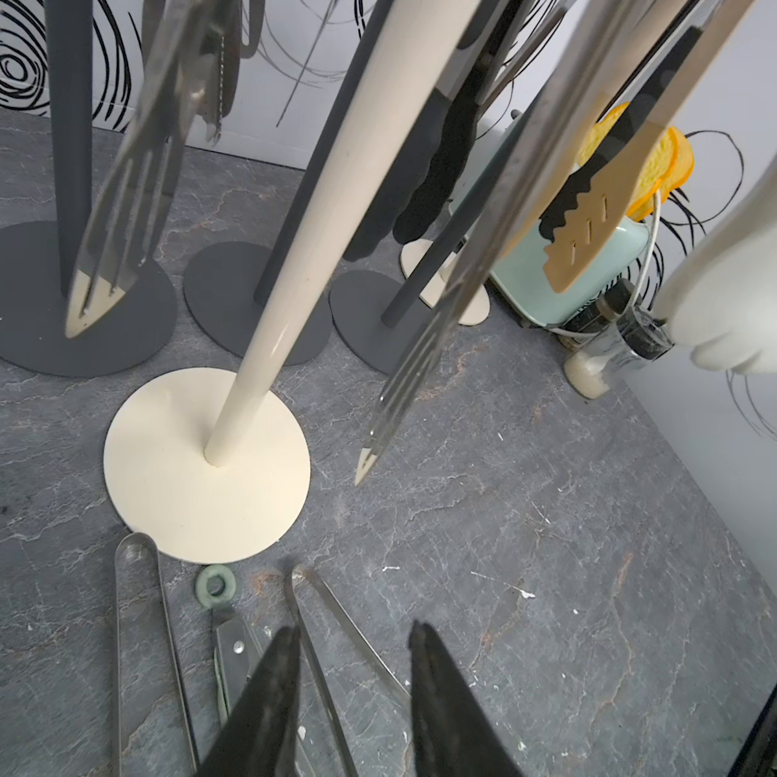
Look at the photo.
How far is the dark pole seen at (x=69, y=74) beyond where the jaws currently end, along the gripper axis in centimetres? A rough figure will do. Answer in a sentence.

Only counting the approach direction, the dark pole seen at (x=69, y=74) is forward of the fingertip plane by 19 centimeters.

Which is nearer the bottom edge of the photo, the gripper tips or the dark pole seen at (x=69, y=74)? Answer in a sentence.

The gripper tips are nearer the bottom of the photo than the dark pole seen at (x=69, y=74).

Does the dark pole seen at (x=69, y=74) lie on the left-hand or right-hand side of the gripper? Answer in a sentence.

From the hand's current position, the dark pole seen at (x=69, y=74) is to the left.

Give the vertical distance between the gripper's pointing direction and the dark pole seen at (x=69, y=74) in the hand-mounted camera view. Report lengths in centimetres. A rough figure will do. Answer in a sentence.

According to the wrist camera, the dark pole seen at (x=69, y=74) sits relative to the claw's center line at 12 centimeters up.

